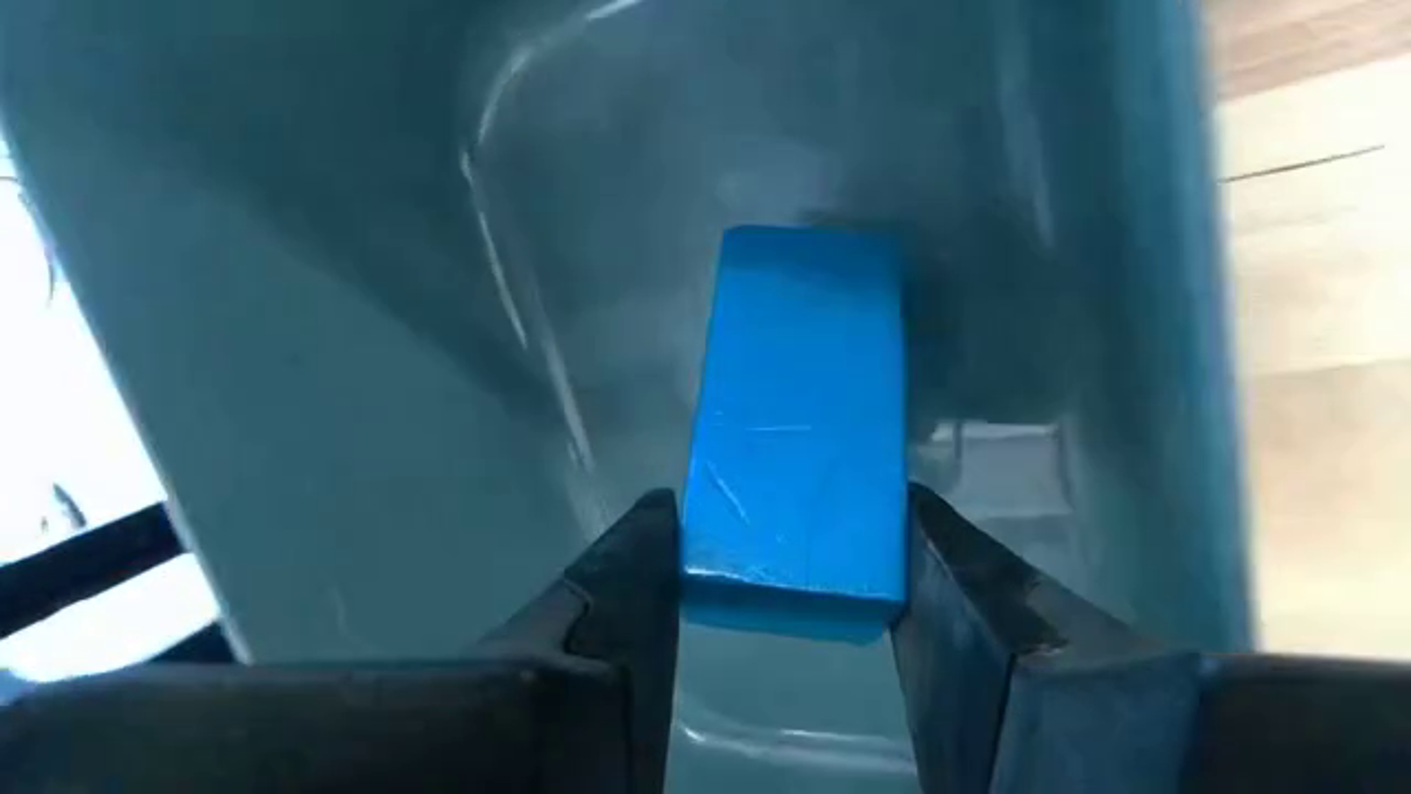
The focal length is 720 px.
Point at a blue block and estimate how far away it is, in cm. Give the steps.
Location: (796, 477)
Edge pixels: (695, 434), (902, 434)
Span in pixels = 902 - 695 = 207 px
Actual span ≈ 2.8 cm
Depth = focal length · actual span / span in pixels = 720 · 2.8 / 207 = 9.7 cm
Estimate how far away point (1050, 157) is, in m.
0.116
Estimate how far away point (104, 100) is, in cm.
10.3
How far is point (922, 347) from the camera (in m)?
0.135
